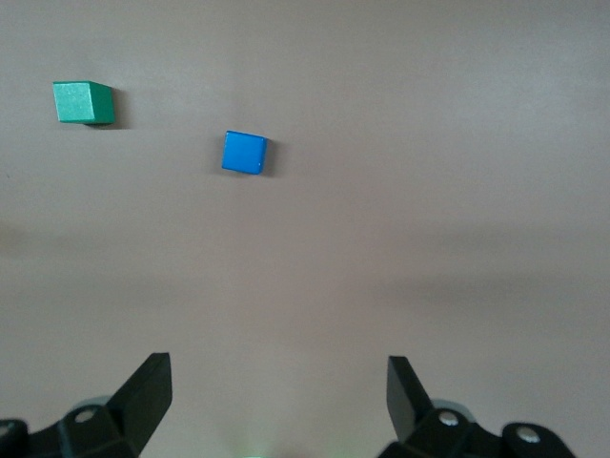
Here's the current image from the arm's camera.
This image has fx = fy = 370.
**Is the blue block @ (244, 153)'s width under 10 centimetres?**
yes

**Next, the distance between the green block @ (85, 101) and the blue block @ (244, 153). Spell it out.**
twenty-one centimetres

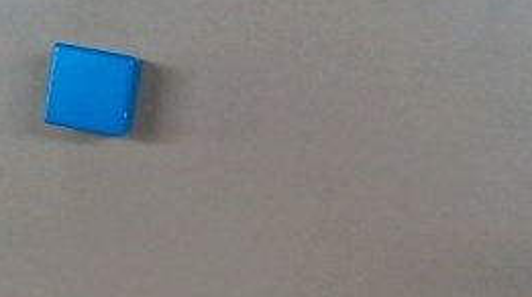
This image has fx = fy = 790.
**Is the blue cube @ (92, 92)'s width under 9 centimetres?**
yes

